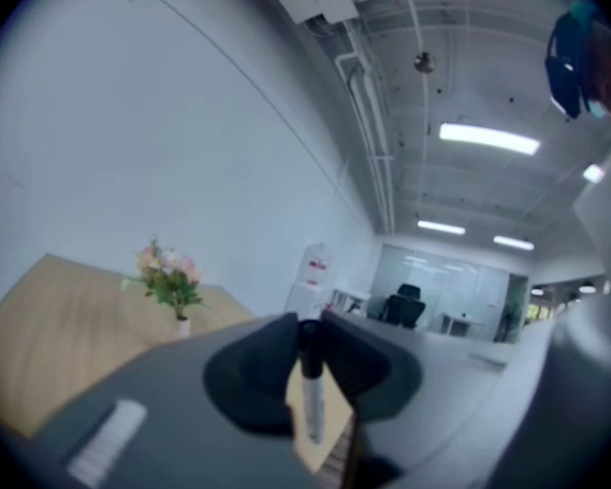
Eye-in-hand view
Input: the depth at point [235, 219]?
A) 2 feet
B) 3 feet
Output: B)
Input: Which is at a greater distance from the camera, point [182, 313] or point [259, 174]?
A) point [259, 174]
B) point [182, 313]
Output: A)
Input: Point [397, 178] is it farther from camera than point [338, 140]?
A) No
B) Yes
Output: B)
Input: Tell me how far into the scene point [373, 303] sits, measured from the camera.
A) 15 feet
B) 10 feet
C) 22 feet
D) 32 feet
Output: A)
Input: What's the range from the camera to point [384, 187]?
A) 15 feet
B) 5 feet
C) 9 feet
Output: C)
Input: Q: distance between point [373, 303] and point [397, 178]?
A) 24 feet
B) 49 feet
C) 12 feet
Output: C)
